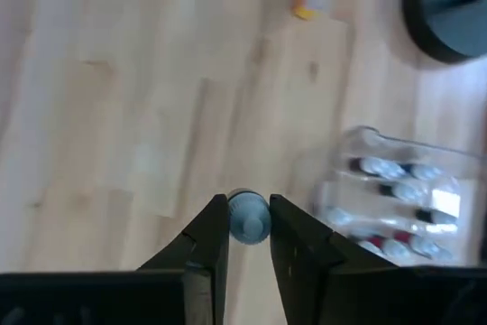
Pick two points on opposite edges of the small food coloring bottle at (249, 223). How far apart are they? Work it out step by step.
Physical span ≈ 1.8 cm
Opposite edges: (248, 189), (250, 243)
Span in pixels = √((250 − 248)² + (243 − 189)²) = 54 px
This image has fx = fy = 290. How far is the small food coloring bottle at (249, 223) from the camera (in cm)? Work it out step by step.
Depth = focal length × physical span / span in pixels = 290 × 1.8 / 54 = 9.7 cm
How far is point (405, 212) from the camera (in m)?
0.367
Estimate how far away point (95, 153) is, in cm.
30.4
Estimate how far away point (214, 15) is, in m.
0.328
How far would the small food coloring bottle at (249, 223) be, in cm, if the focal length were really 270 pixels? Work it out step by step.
Depth = focal length × physical span / span in pixels = 270 × 1.8 / 54 = 9.0 cm
